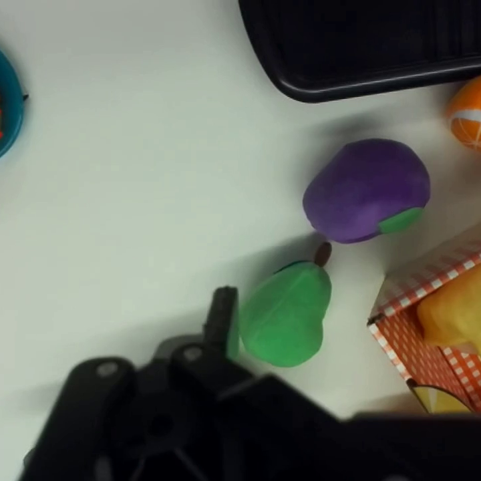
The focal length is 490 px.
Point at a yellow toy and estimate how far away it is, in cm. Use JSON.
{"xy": [465, 312], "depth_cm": 30.8}
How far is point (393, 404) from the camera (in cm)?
42.5
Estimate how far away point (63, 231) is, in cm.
38.2
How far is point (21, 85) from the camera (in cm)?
35.3
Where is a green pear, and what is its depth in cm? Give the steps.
Position in the image: (288, 312)
Edges: (250, 294), (327, 309)
Span in the image = √((327 - 250)² + (309 - 294)²) = 78 px
Physical span ≈ 5.6 cm
Distance from the camera = focal length · physical span / span in the image = 490 · 5.6 / 78 = 35.2 cm
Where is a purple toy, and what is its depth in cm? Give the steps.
Position in the image: (368, 190)
Edges: (303, 208), (427, 171)
Span in the image = √((427 - 303)² + (208 - 171)²) = 129 px
Physical span ≈ 8.6 cm
Distance from the camera = focal length · physical span / span in the image = 490 · 8.6 / 129 = 32.7 cm
